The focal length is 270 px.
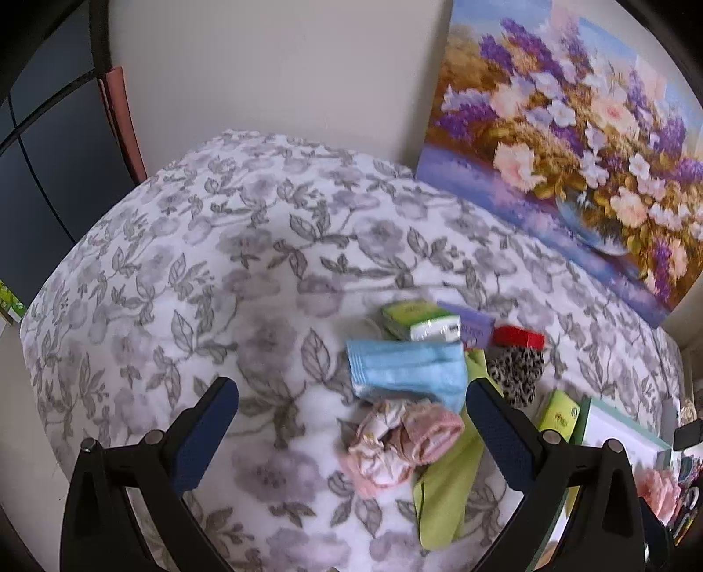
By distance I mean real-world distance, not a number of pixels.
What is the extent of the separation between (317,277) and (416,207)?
18.7cm

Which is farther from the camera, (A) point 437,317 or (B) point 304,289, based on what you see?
(B) point 304,289

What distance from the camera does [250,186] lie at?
1.253ft

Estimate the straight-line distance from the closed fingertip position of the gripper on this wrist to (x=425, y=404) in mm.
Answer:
72

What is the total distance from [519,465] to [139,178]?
5.468 feet

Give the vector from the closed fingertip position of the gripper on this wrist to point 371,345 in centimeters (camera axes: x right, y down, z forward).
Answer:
(1.6, -0.3, 7.2)

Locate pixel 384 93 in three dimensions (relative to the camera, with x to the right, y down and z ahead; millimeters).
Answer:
(60, -368, 368)

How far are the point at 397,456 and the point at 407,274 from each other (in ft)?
0.630

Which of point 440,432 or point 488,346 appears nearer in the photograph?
point 440,432

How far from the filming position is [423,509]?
16.3 cm

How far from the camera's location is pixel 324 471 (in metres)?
0.185

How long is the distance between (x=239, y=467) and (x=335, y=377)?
0.385 ft

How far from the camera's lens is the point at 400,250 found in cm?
31.6

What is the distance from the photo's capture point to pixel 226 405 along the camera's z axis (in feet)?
0.304

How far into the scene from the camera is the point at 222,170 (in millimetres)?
414

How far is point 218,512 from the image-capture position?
154 millimetres

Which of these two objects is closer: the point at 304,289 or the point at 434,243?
the point at 304,289

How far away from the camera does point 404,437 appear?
171 mm

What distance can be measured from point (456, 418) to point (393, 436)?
0.054 m

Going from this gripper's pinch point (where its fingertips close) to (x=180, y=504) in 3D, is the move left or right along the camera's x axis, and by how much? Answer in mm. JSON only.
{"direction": "left", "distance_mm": 39}

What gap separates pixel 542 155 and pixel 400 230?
0.824ft

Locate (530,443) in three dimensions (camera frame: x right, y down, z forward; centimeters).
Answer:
(5.5, 4.3, 6.1)

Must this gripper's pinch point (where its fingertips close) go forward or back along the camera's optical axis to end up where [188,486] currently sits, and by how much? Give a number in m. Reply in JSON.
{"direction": "back", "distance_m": 0.073}

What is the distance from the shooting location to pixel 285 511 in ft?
0.536

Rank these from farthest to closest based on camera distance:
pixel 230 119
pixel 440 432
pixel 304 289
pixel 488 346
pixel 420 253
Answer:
pixel 230 119 → pixel 420 253 → pixel 304 289 → pixel 488 346 → pixel 440 432

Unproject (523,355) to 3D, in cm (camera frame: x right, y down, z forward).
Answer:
(16.4, 5.0, 21.4)

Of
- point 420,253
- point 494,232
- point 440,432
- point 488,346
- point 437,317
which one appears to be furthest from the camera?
point 494,232
